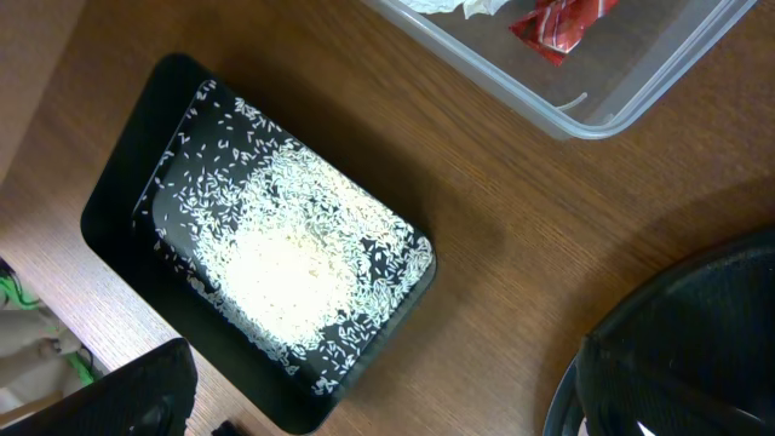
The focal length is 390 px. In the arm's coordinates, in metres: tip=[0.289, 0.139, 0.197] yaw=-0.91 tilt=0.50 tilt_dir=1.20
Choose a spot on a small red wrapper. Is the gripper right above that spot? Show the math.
Small red wrapper: at (550, 29)
Where the gripper would land: (462, 256)
Gap right in the image ≈ 0.055 m
Gap up in the image ≈ 0.146 m
Image right, in the arm's axes = (cos(yaw), sin(yaw)) = (cos(-0.91), sin(-0.91)) = (0.614, -0.790)
Image up, in the arm's axes = (-sin(yaw), cos(yaw)) = (0.790, 0.614)
Move = gap right * image right + gap up * image up = 0.055 * (0.614, -0.790) + 0.146 * (0.790, 0.614) = (0.149, 0.046) m
Goal = tip + move = (0.289, 0.139) + (0.149, 0.046) = (0.438, 0.185) m
Length of the move = sqrt(0.149^2 + 0.046^2) = 0.156 m
Lined up (within 0.02 m)? 0.156 >= 0.02, so no
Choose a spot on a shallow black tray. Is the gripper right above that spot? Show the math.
Shallow black tray: at (297, 409)
Where the gripper would land: (462, 256)
Gap right in the image ≈ -0.125 m
Gap up in the image ≈ -0.125 m
Image right, in the arm's axes = (cos(yaw), sin(yaw)) = (cos(-0.91), sin(-0.91)) = (0.614, -0.790)
Image up, in the arm's axes = (-sin(yaw), cos(yaw)) = (0.790, 0.614)
Move = gap right * image right + gap up * image up = -0.125 * (0.614, -0.790) + (-0.125) * (0.790, 0.614) = (-0.175, 0.022) m
Goal = tip + move = (0.289, 0.139) + (-0.175, 0.022) = (0.114, 0.161) m
Length of the move = sqrt((-0.175)^2 + 0.022^2) = 0.176 m
Lined up (within 0.02 m)? 0.176 >= 0.02, so no
